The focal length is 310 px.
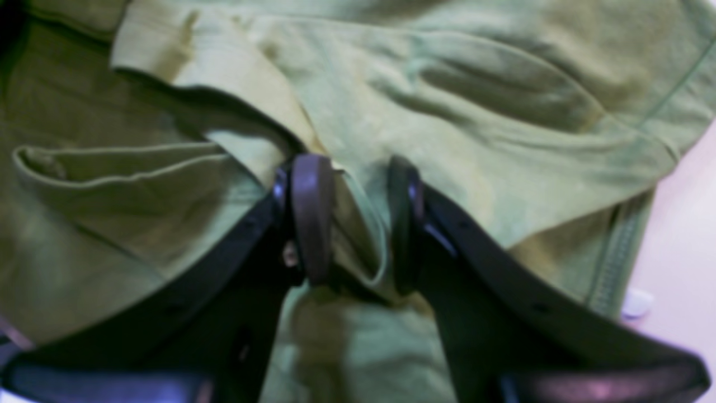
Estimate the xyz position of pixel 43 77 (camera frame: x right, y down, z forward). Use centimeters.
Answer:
(-12.0, -4.7, 11.4)

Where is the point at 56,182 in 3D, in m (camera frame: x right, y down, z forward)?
(-0.103, -0.007, 0.103)

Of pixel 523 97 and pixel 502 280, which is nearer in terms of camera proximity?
pixel 502 280

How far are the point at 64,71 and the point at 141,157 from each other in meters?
0.048

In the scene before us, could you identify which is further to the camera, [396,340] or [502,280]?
[396,340]

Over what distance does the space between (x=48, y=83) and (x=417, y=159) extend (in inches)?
5.56

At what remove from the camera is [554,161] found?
106 millimetres

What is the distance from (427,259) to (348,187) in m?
0.037

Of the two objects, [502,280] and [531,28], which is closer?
[502,280]

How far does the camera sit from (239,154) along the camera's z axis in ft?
0.344

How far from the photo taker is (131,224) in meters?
0.114

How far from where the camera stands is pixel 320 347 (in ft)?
0.371

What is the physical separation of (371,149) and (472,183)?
3.7 centimetres

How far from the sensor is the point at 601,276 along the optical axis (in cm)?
10.9

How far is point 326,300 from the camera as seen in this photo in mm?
115

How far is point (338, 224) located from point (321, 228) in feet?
0.067

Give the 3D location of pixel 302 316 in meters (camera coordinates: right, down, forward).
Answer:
(-0.021, 0.043, 0.114)

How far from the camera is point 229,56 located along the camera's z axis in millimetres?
104

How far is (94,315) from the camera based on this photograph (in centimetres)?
11.7

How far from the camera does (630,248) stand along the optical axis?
0.362ft

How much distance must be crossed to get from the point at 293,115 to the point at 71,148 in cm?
8.6
